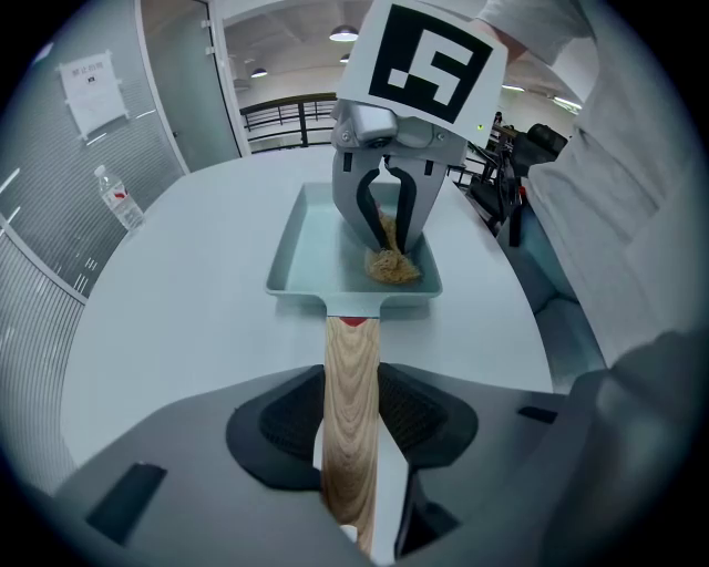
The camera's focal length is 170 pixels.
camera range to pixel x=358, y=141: 3.6 inches.
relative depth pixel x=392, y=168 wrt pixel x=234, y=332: -1.1 inches.
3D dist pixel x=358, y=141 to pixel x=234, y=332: 7.8 inches.
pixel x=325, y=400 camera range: 3.7 inches.
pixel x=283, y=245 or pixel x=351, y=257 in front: Pixel x=283, y=245.
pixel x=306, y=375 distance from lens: 3.3 inches.
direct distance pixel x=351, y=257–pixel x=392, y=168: 4.3 inches.
